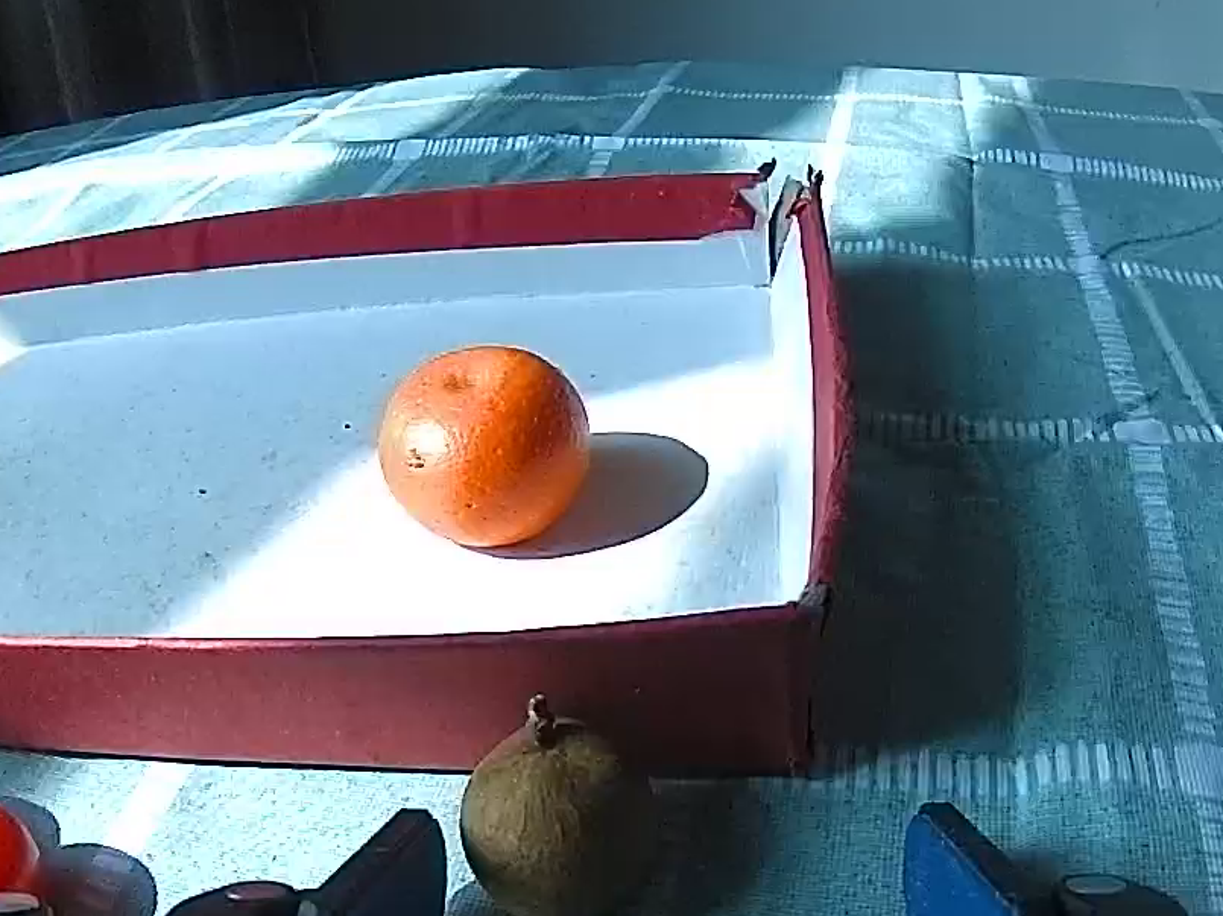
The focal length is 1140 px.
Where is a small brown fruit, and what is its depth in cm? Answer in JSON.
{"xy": [555, 830], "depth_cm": 15.3}
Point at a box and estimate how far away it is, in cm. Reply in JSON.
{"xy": [202, 682], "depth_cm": 17.7}
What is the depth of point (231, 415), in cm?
28.8
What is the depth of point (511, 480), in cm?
22.1
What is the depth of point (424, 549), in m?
0.24
